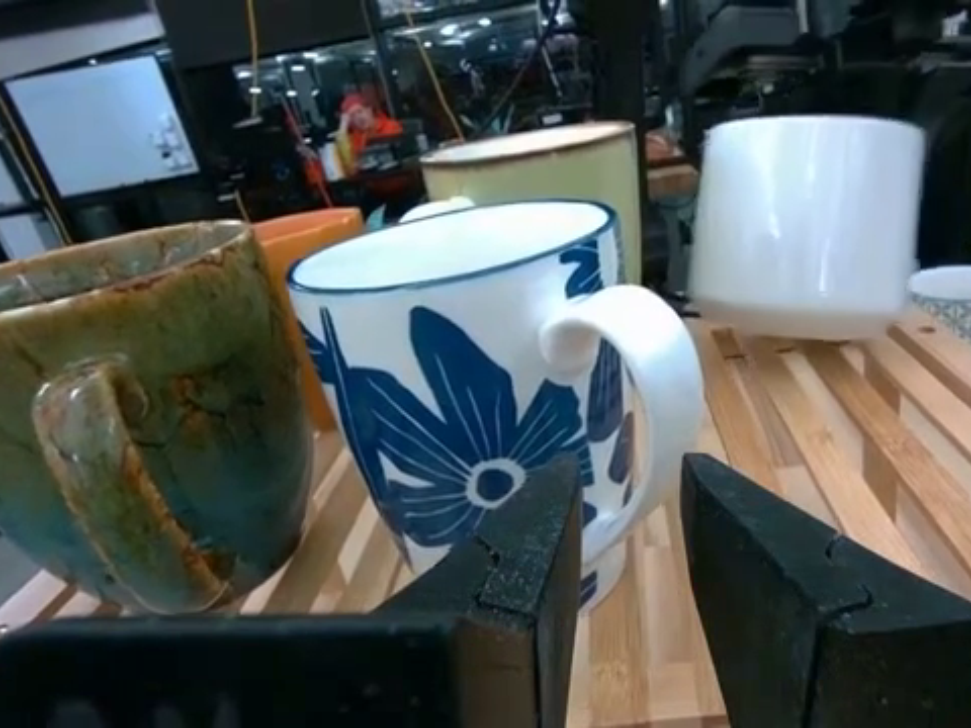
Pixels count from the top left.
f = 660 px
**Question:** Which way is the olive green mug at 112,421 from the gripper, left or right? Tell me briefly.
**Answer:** From what I can see, left.

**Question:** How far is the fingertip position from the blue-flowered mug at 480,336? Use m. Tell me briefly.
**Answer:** Around 0.049 m to the blue-flowered mug at 480,336.

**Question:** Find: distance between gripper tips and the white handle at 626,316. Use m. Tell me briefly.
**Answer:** About 0.037 m straight-line.

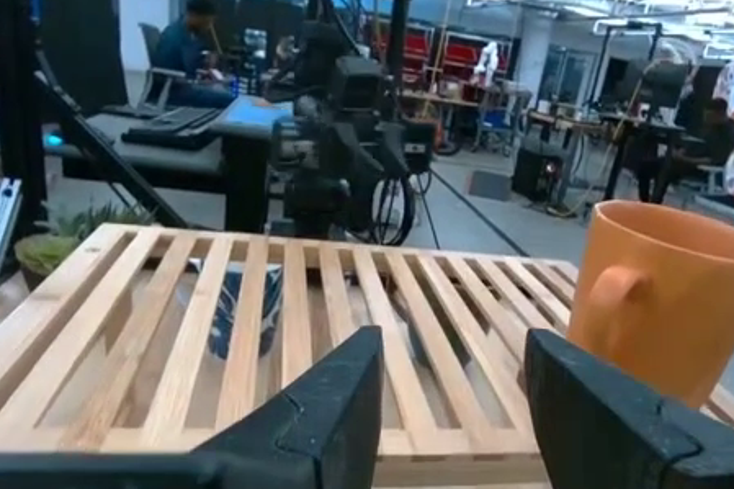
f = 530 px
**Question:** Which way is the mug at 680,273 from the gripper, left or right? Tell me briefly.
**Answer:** From what I can see, right.

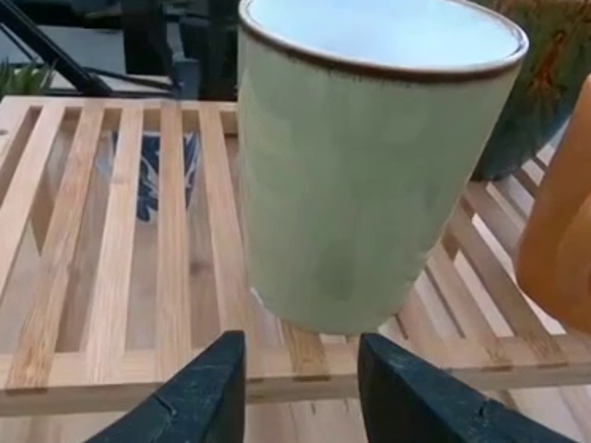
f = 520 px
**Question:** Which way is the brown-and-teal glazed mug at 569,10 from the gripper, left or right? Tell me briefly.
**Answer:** From what I can see, right.

